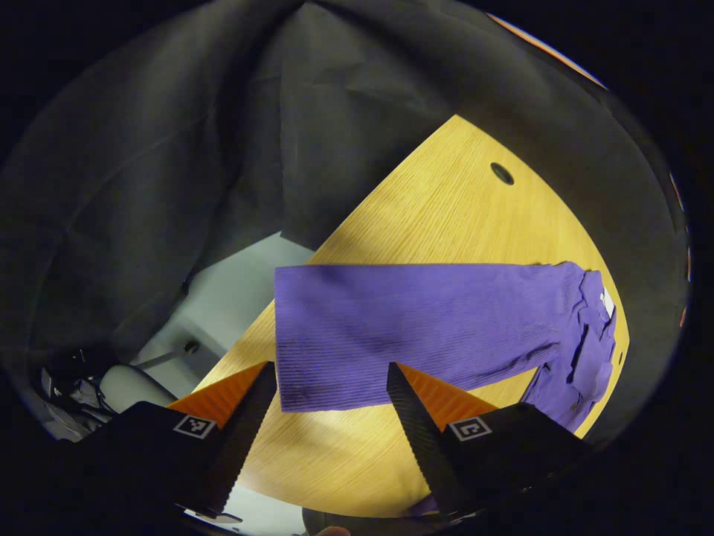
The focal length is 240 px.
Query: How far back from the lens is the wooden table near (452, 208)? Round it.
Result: 28 centimetres or so.
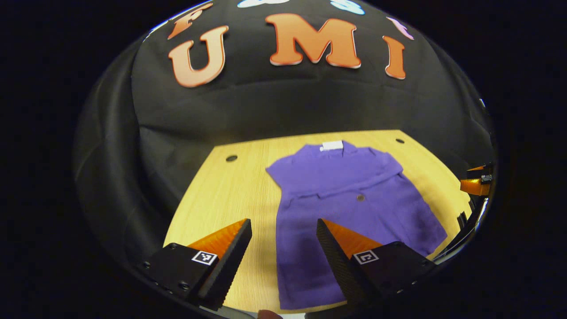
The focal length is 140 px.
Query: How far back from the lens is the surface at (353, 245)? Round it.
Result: 8 centimetres or so.
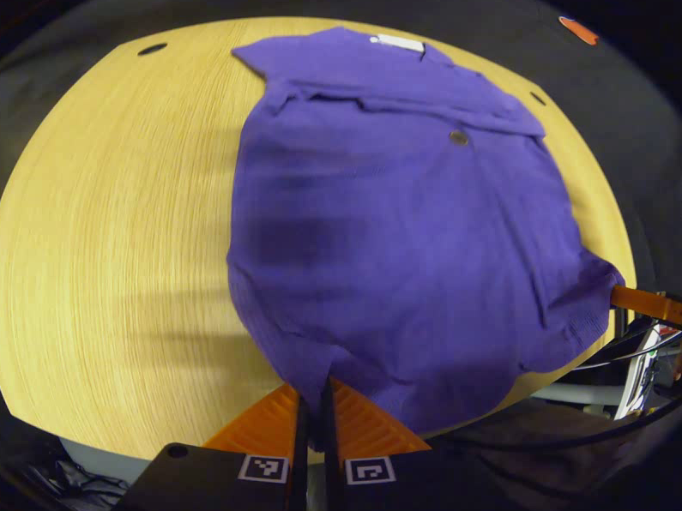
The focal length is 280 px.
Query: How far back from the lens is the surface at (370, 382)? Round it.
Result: 17 centimetres or so.
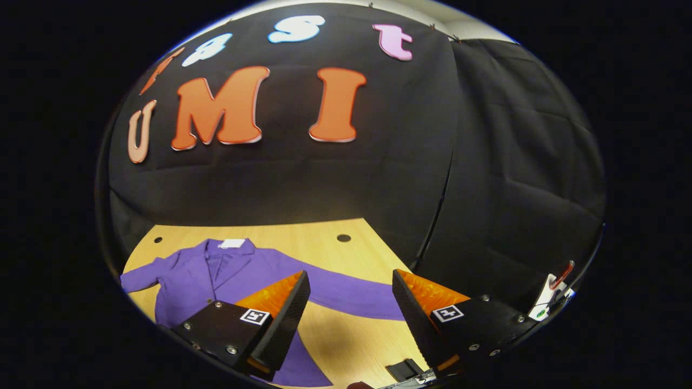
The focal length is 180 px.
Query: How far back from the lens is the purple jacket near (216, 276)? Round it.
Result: 32 centimetres or so.
